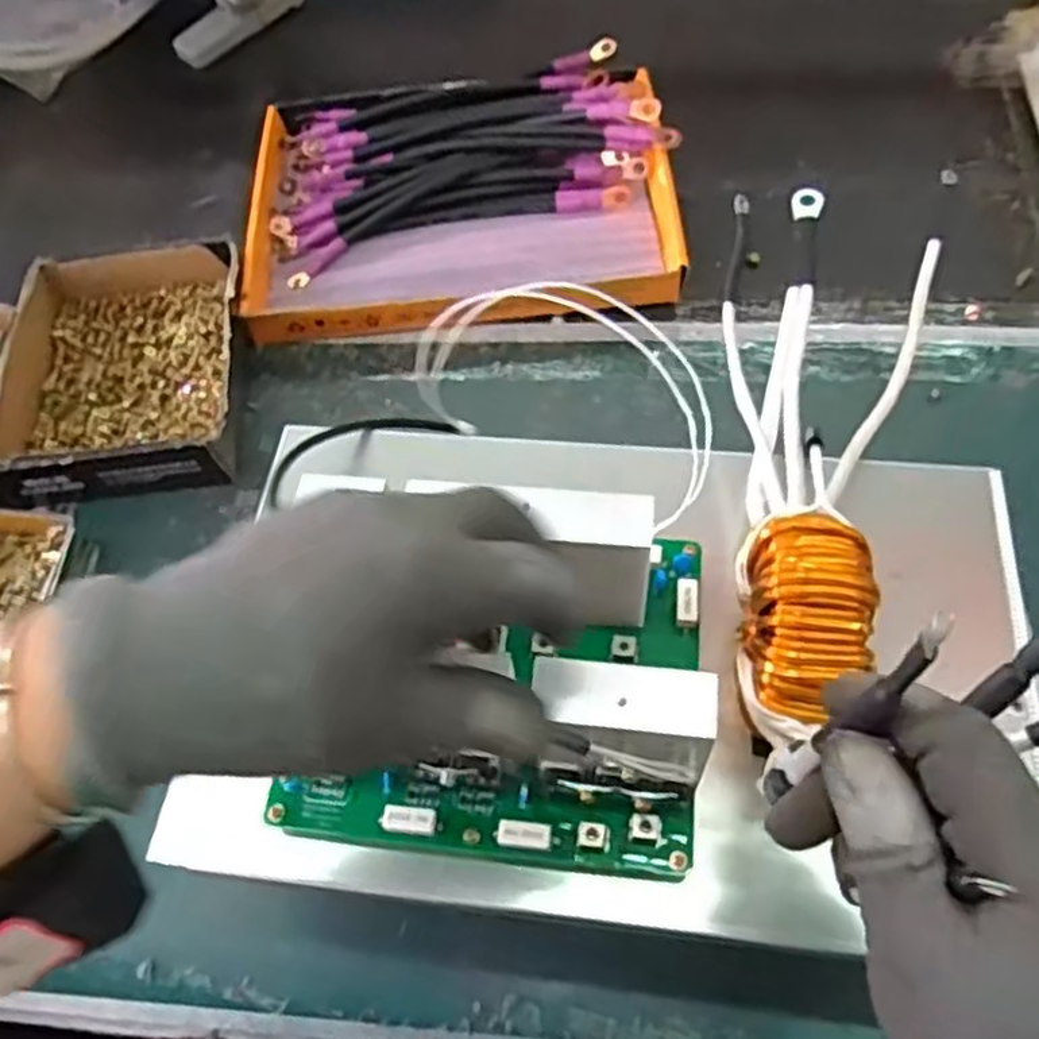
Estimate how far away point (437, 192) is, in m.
0.731
